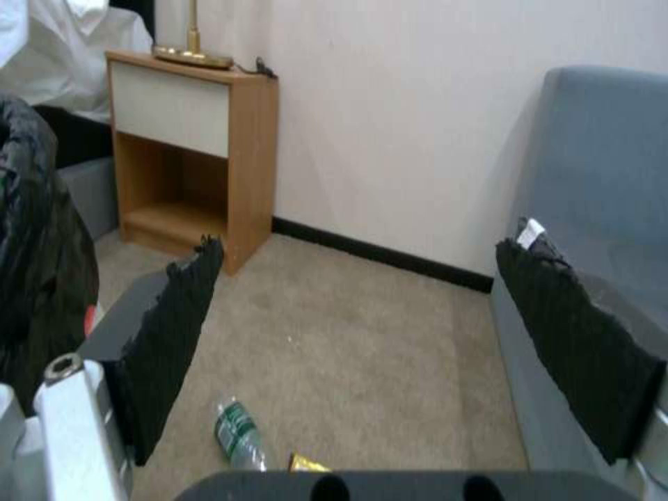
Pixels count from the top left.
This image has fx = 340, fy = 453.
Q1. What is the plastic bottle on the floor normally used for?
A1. It is normally used for holding a drink, such as water.

Q2. Compute the depth of the spot at pixel (191, 120) in camera coordinates.
A2. Roughly 93.4 cm

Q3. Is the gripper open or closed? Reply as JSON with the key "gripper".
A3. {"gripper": "open"}

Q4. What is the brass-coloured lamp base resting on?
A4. The brass-coloured lamp base is on top of the wooden nightstand.

Q5. Let me check the distance from the bottle near (237, 435) to the spot at pixel (576, 344).
A5. Roughly 57.0 cm

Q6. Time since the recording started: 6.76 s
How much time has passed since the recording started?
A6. 6.76 seconds have passed since the recording started.

Q7. The spot at pixel (335, 396) is how far from the camera?
A7. Roughly 74.5 cm

Q8. Estimate how far from the lens the bottle near (237, 435) is.
A8. Roughly 56.6 cm

